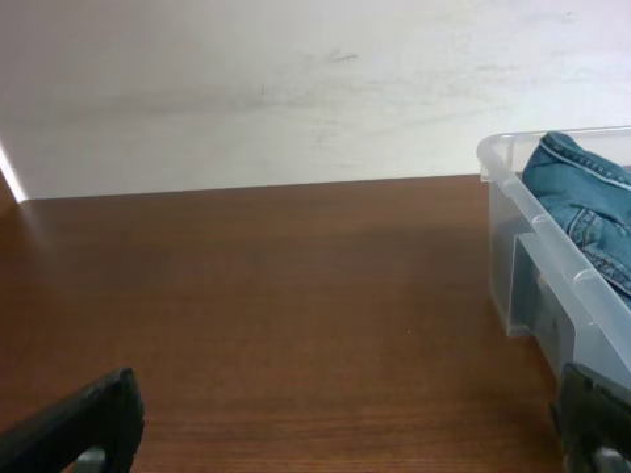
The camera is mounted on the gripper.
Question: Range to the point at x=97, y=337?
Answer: About 0.395m.

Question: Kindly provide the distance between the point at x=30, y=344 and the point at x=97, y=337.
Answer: About 0.058m.

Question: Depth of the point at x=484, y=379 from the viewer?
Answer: About 0.294m.

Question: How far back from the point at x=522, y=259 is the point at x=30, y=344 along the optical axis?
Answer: About 0.116m.

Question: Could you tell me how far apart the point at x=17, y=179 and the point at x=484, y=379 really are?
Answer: About 0.731m.

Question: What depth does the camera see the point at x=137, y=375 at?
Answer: About 0.348m.

